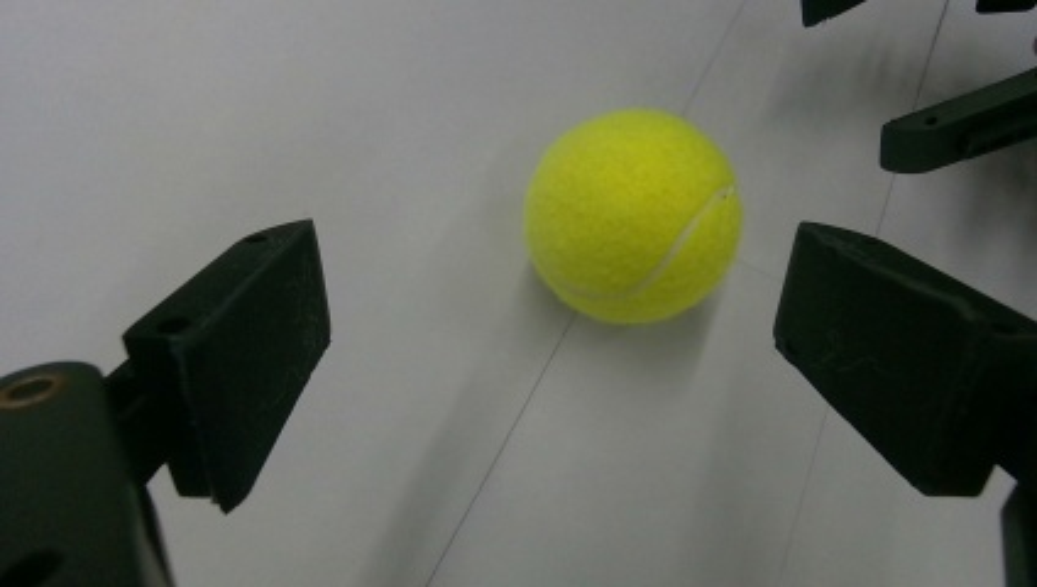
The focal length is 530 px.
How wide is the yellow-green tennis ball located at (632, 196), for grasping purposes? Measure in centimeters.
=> 6.2
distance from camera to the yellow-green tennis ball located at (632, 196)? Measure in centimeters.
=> 14.0
